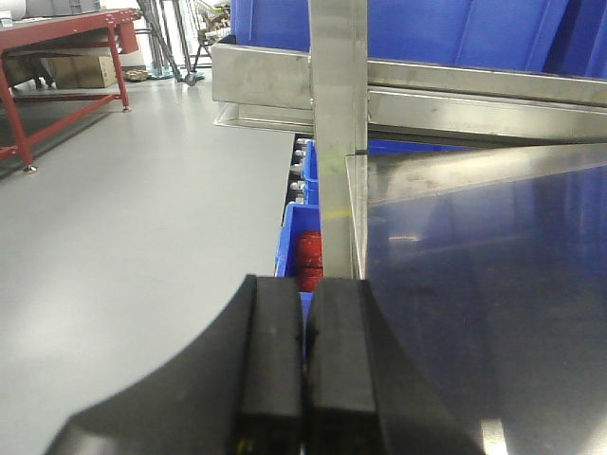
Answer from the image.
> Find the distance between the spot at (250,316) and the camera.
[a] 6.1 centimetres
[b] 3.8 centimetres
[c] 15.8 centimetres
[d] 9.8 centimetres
d
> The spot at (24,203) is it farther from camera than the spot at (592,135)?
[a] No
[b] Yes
b
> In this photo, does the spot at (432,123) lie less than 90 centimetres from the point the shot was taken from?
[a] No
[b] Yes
b
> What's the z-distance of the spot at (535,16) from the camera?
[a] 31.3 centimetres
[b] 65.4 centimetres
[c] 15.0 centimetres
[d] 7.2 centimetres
b
